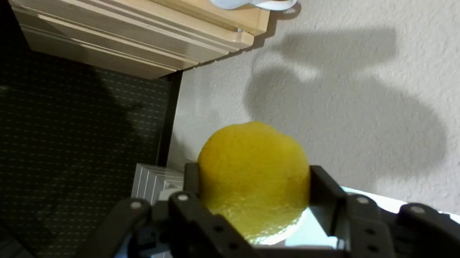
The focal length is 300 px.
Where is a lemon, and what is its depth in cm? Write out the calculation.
Position in the image: (252, 160)
Opposite edges: (206, 142), (301, 213)
Apparent size = sqrt((301 - 206)^2 + (213 - 142)^2) = 119 px
Physical size: about 6.0 cm
Depth = focal length * physical size / apparent size = 300 * 6.0 / 119 = 15.1 cm
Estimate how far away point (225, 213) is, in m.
0.14
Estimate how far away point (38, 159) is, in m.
1.03
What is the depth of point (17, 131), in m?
0.99
